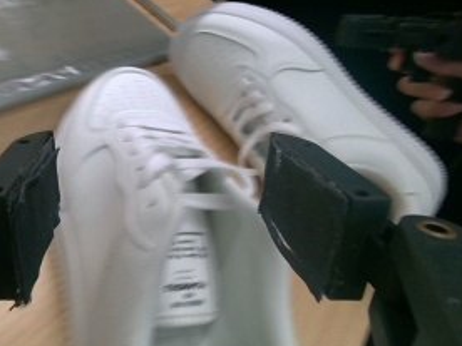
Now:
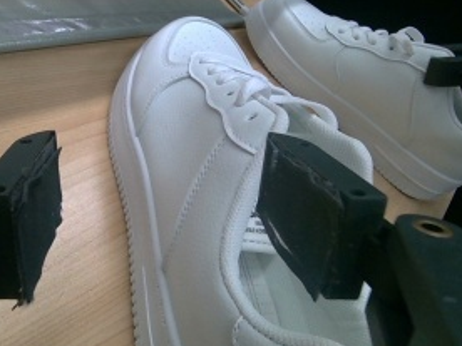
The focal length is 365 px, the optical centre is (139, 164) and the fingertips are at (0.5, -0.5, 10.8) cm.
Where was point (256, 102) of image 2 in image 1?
[159, 183]
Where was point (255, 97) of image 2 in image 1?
[160, 175]
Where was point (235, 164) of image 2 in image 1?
[136, 260]
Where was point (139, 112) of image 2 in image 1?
[67, 186]
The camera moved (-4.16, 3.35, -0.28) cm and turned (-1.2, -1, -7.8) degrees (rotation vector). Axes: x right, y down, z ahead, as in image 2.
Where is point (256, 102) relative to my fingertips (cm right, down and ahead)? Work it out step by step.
Same point in image 1: (159, 183)
Lens distortion: small
Corrected for the turn = (159, 183) rotated by (1.2, 1, 7.8) degrees = (163, 178)
Disparity in x = 163 - 256 = -93 px
Pixels from centre = 163 - 139 = 24 px
Depth = (focal length * move right - pixels from centre * move ahead) / disparity = (365 * (-4.16) - 24 * (-0.28)) / (-93) = (-1518.4 - (-6.72)) / (-93) = -1511.68 / (-93) = 16.3 cm
Right of the camera = (x - centre x) * depth / focal length = (256 - 139) * 16.3 / 365 = 5.2 cm
Down from the camera = (y - centre y) * depth / focal length = (102 - 164) * 16.3 / 365 = -2.8 cm
Offset = (right, down, depth) - fingertips = (5.2, -2.8, 16.3) - (0.5, -0.5, 10.8) = (4.7, -2.3, 5.5) cm
Between the fingers? no
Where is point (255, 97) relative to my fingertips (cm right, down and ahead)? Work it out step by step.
Same point in image 1: (160, 175)
Lens distortion: small
Corrected for the turn = (160, 175) rotated by (1.2, 1, 7.8) degrees = (165, 171)
Disparity in x = 165 - 255 = -90 px
Pixels from centre = 165 - 139 = 26 px
Depth = (focal length * move right - pixels from centre * move ahead) / disparity = (365 * (-4.16) - 26 * (-0.28)) / (-90) = (-1518.4 - (-7.28)) / (-90) = -1511.12 / (-90) = 16.8 cm
Right of the camera = (x - centre x) * depth / focal length = (255 - 139) * 16.8 / 365 = 5.3 cm
Down from the camera = (y - centre y) * depth / focal length = (97 - 164) * 16.8 / 365 = -3.1 cm
Offset = (right, down, depth) - fingertips = (5.3, -3.1, 16.8) - (0.5, -0.5, 10.8) = (4.8, -2.6, 6.0) cm
Between the fingers? no
